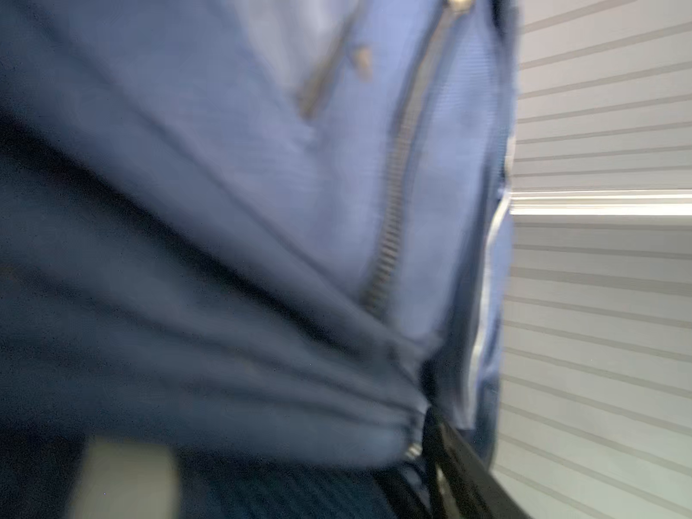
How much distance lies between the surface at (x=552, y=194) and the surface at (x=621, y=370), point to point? 36.5 centimeters
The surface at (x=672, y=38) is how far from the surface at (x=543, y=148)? 22.2 centimeters
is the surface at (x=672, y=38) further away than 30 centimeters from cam Yes
